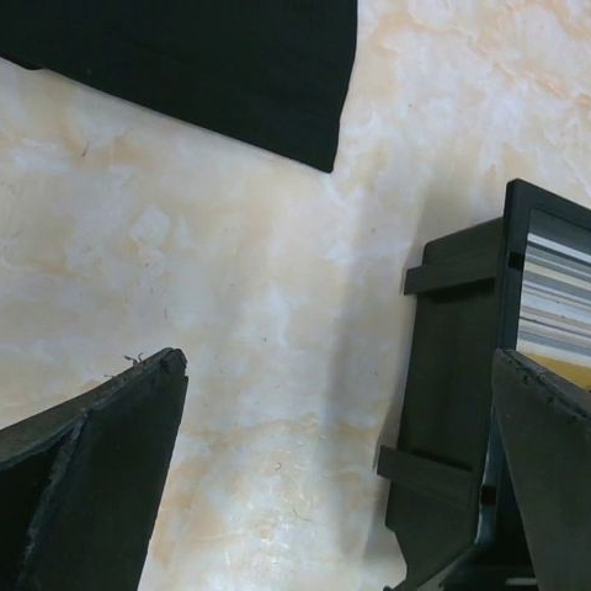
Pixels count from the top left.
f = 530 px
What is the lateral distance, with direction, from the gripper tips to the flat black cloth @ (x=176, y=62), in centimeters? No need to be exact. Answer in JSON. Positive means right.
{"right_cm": -7}
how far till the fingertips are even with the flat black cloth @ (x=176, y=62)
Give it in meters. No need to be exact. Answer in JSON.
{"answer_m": 0.14}
